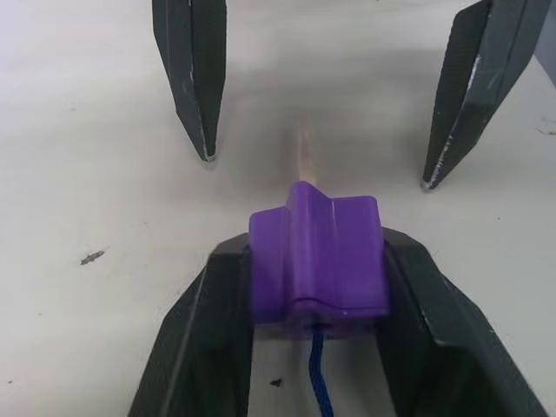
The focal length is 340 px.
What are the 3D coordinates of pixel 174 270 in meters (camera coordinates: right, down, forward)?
(-0.031, 0.019, 0.101)

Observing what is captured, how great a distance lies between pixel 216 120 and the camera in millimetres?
112

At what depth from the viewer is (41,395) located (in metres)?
0.09

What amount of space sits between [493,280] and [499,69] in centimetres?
5.5

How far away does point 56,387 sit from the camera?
0.285 ft

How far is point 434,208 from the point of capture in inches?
4.11

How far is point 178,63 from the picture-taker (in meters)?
0.10

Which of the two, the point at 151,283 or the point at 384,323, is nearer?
the point at 384,323

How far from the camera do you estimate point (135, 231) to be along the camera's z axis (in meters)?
0.11

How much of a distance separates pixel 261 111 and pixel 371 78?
0.05 metres

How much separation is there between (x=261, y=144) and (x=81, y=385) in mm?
89

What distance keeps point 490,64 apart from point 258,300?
80mm

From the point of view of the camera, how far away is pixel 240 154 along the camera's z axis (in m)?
0.12

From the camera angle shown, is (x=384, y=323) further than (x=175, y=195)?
No

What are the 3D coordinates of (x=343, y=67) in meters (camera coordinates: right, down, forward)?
(0.027, -0.057, 0.139)

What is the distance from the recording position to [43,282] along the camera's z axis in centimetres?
10.3

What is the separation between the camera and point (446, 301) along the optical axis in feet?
0.20

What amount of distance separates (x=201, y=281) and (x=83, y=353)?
0.05 meters

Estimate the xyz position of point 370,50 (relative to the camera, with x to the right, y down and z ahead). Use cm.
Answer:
(3.8, -6.5, 14.1)

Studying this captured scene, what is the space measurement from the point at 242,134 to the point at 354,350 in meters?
0.08

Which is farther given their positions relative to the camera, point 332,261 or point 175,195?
point 175,195
